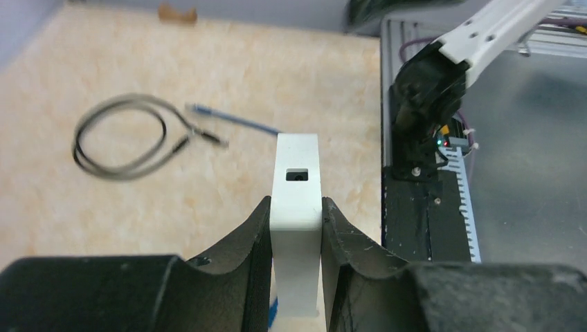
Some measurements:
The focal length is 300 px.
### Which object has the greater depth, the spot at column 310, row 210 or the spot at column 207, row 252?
The spot at column 310, row 210

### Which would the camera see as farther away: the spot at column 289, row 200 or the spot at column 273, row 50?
The spot at column 273, row 50

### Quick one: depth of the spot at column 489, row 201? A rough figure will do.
17 inches

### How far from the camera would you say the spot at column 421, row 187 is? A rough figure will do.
18 inches

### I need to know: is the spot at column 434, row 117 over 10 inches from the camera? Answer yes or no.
Yes

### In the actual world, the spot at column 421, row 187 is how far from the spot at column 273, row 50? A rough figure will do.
15 inches

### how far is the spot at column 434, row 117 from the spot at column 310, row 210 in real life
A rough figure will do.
13 inches

